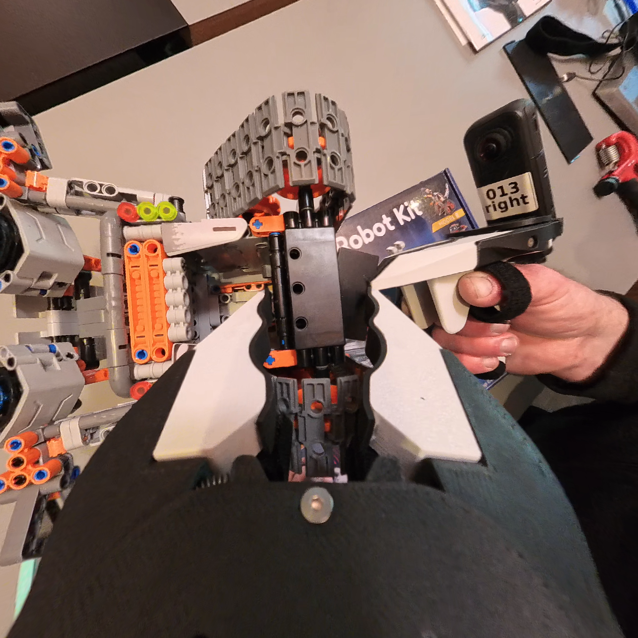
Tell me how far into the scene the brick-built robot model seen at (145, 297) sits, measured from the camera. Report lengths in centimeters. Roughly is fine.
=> 12cm
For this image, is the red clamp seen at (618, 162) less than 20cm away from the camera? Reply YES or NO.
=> NO
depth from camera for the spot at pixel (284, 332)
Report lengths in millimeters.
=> 129mm
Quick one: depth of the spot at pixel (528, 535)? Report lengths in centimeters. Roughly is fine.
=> 5cm
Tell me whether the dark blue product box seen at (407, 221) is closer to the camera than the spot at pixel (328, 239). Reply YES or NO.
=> NO
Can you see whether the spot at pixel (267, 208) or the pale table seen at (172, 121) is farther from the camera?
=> The pale table seen at (172, 121)
